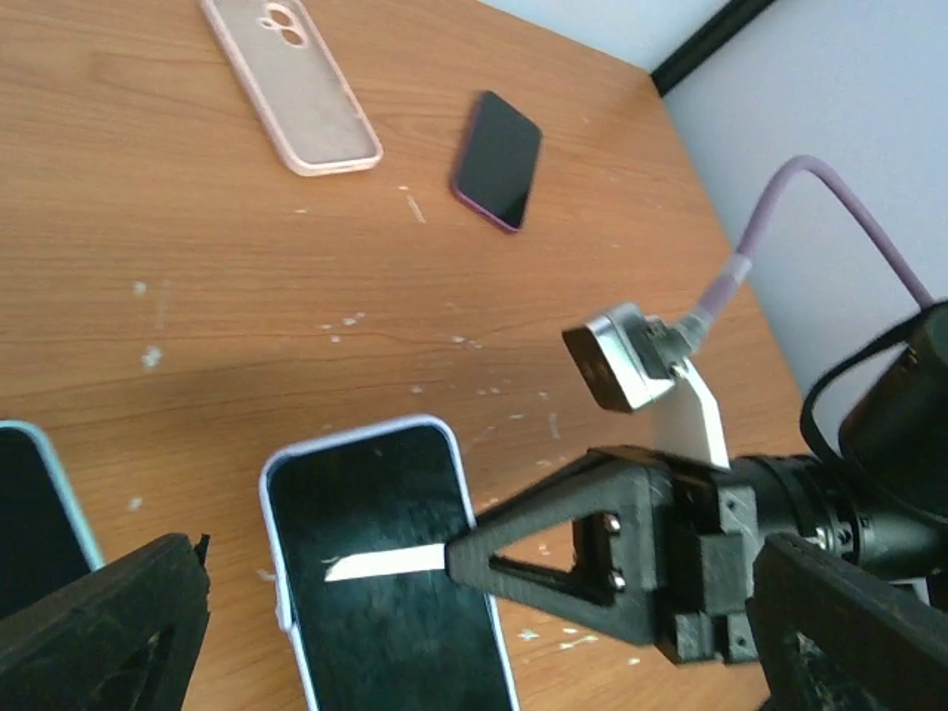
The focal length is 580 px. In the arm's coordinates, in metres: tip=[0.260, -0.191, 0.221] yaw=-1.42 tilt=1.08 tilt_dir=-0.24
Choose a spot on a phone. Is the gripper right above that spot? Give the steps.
Phone: pixel (495, 171)
Going straight down, the gripper lands at: (191, 643)
Offset right in the image ≈ 0.158 m
Offset up in the image ≈ 0.369 m
Image right, in the arm's axes = (cos(yaw), sin(yaw)) = (cos(-1.42), sin(-1.42)) = (0.150, -0.989)
Image up, in the arm's axes = (-sin(yaw), cos(yaw)) = (0.989, 0.150)
Move = offset right · image right + offset up · image up = 0.158 · (0.150, -0.989) + 0.369 · (0.989, 0.150) = (0.389, -0.101) m
Target = tip + move = (0.260, -0.191) + (0.389, -0.101) = (0.649, -0.292) m
Distance to move = √(0.389² + (-0.101)²) = 0.402 m
Lined up (within 0.02 m)? 0.402 ≥ 0.02, so no
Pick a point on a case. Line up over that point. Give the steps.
Case: pixel (314, 119)
Going straight down, the gripper lands at: (191, 643)
Offset right in the image ≈ 0.003 m
Offset up in the image ≈ 0.328 m
Image right, in the arm's axes = (cos(yaw), sin(yaw)) = (cos(-1.42), sin(-1.42)) = (0.150, -0.989)
Image up, in the arm's axes = (-sin(yaw), cos(yaw)) = (0.989, 0.150)
Move = offset right · image right + offset up · image up = 0.003 · (0.150, -0.989) + 0.328 · (0.989, 0.150) = (0.325, 0.046) m
Target = tip + move = (0.260, -0.191) + (0.325, 0.046) = (0.585, -0.145) m
Distance to move = √(0.325² + 0.046²) = 0.328 m
Lined up already (within 0.02 m)? 0.328 ≥ 0.02, so no
